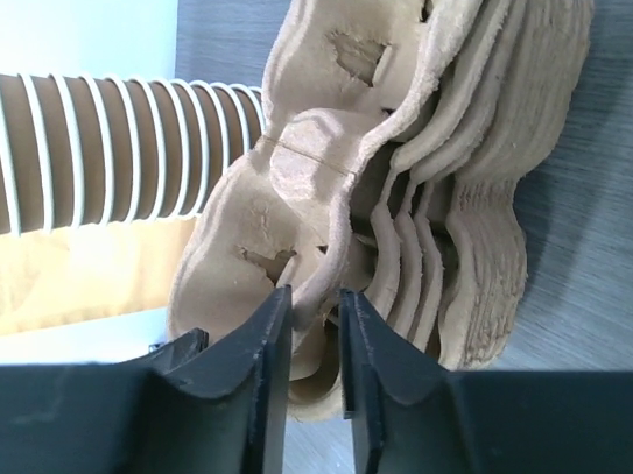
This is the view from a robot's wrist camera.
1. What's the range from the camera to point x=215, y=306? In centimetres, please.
Maybe 21.8 centimetres.
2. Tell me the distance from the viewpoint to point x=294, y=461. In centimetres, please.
It's roughly 50.0 centimetres from the lens.
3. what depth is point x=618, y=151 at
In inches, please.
Looks like 8.7 inches.
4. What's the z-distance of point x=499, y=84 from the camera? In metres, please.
I'd estimate 0.161 metres.
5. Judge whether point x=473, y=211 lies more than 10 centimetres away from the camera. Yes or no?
Yes
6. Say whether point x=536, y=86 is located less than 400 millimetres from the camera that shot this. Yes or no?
Yes
